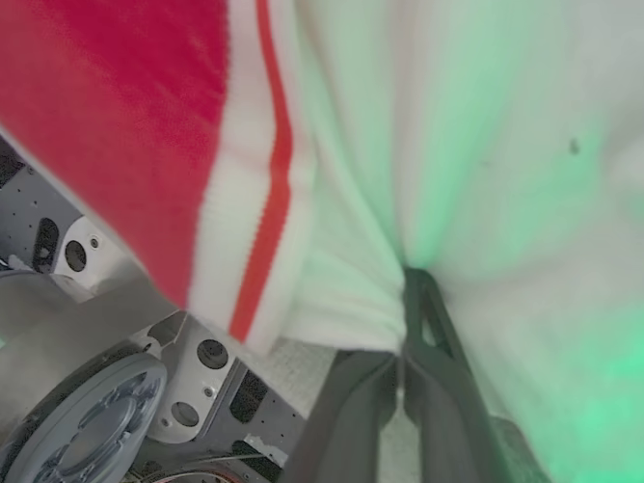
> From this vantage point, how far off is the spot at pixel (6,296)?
roughly 26.4 cm
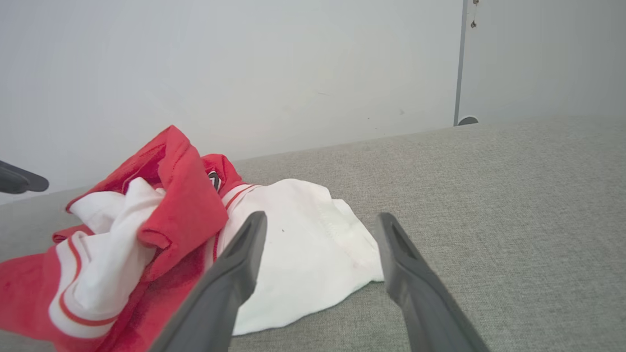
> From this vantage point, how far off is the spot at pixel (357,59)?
roughly 45.4 cm
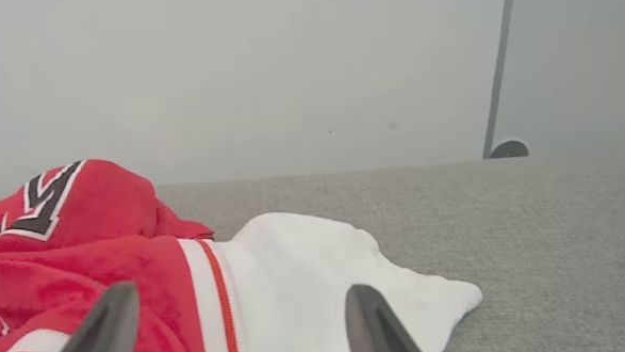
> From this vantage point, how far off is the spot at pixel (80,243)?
roughly 19.3 cm
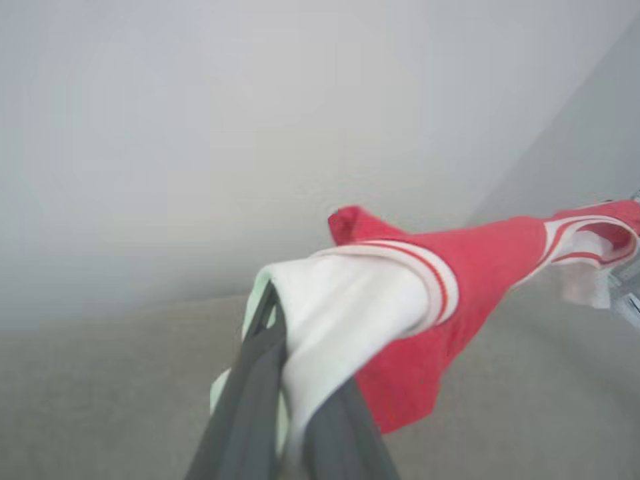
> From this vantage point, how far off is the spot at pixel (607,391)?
roughly 43.8 cm
